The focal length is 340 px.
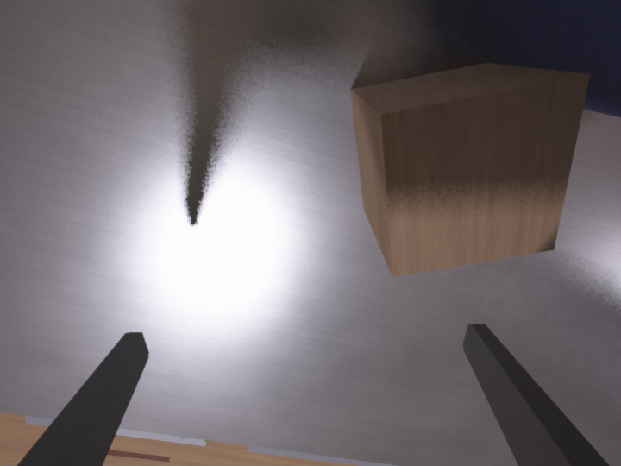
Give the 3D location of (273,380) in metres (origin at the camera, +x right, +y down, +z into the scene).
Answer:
(-0.018, 0.072, 0.166)

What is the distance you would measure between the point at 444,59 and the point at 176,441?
0.22 meters

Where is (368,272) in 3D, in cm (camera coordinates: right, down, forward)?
(2.3, 1.6, 13.6)

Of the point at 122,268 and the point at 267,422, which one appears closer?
the point at 122,268

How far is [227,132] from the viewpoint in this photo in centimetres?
10.8

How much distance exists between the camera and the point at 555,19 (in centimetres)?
7.0

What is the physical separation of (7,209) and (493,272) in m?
0.18

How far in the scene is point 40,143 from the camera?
0.11 meters

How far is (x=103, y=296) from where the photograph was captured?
0.14 meters

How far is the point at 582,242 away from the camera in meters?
0.13

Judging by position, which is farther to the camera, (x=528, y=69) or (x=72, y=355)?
(x=72, y=355)

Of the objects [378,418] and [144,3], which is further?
[378,418]

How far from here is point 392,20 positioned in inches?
3.73

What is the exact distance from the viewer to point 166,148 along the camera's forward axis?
0.11 meters

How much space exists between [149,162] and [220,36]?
0.04 metres

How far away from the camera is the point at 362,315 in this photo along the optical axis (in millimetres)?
148

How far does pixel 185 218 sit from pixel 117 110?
0.129ft

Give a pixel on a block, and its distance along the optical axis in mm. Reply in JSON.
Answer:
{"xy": [467, 162], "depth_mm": 73}
